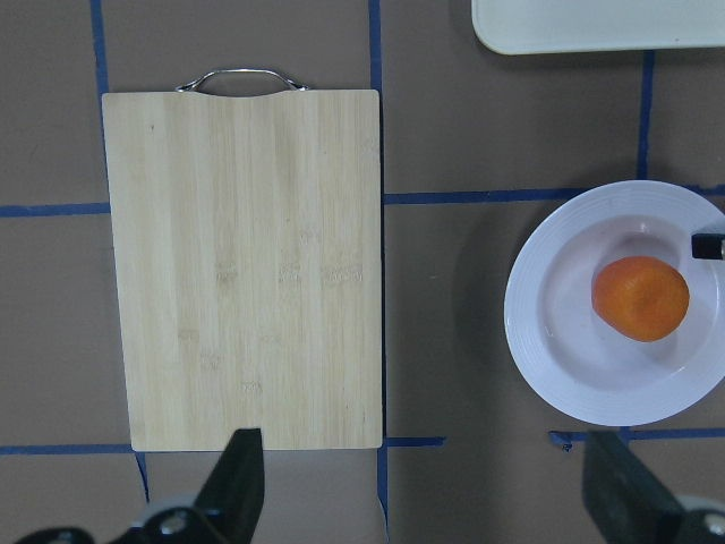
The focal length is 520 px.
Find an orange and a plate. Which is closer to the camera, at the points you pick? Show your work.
Orange: at (640, 295), depth ≈ 43.1 cm
Plate: at (605, 379), depth ≈ 49.6 cm
Comparison: 43.1 < 49.6
Closer to the camera: orange
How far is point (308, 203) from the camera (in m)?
0.468
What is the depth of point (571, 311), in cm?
49.4
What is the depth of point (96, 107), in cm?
46.7
